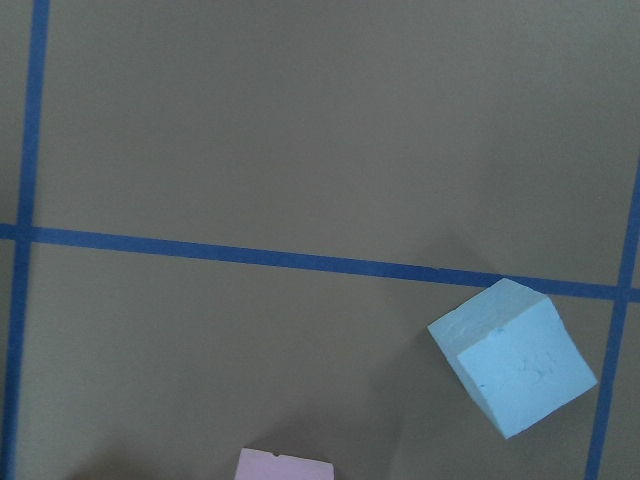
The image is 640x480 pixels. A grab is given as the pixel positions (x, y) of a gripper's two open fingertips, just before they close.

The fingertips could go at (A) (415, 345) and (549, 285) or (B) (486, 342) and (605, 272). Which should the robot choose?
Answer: A

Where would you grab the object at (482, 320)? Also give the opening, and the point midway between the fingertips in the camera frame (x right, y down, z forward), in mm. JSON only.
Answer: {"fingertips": [[443, 389], [562, 317]], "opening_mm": 85, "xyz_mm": [112, 68, 284]}

